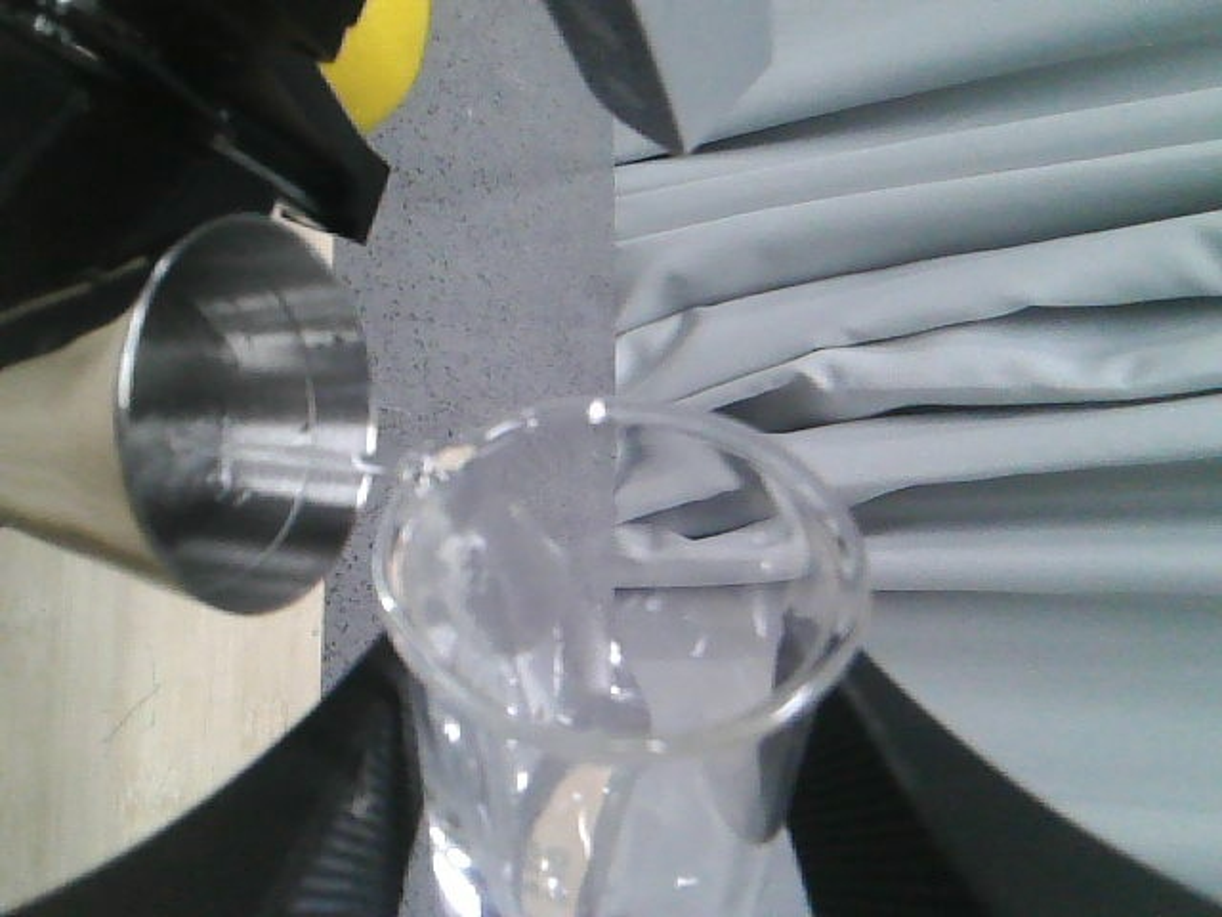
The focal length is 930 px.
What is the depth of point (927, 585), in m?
0.533
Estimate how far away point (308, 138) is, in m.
0.169
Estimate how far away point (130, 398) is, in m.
0.091
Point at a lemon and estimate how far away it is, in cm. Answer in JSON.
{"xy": [371, 75], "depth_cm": 25.6}
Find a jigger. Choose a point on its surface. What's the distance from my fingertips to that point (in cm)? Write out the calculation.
Where the fingertips would meet: pixel (623, 691), depth ≈ 11.7 cm
Jigger: pixel (184, 444), depth ≈ 12.2 cm
Ahead = object depth − fingertip depth = 12.2 − 11.7 = 0.5 cm
Right of the fingertips ≈ -5.7 cm
Down from the fingertips ≈ -3.1 cm
Total distance = √(ahead² + right² + down²) = √(0.5² + (-5.7)² + (-3.1)²) = 6.5 cm
